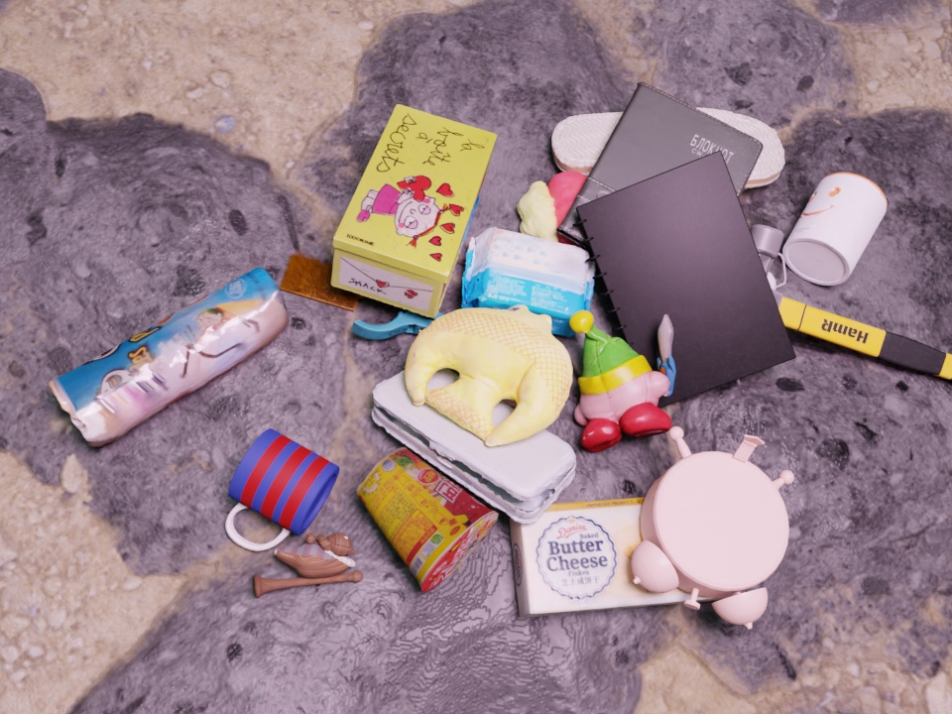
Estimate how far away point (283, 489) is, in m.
0.83
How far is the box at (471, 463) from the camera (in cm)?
89.5
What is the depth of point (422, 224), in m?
0.92
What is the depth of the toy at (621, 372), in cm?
92.8
